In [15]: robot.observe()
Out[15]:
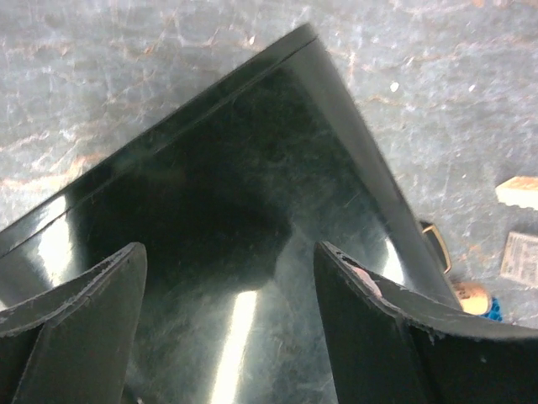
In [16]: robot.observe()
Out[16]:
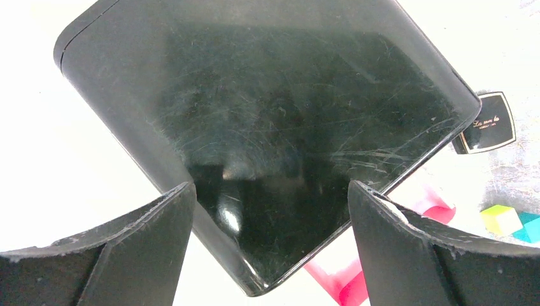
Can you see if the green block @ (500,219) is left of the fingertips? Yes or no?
No.
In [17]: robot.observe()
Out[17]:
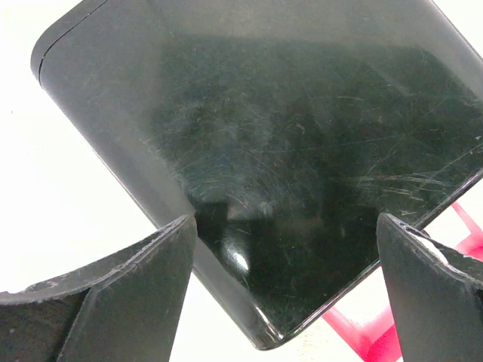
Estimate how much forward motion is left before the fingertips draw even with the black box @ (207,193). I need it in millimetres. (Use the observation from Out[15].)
21 mm.
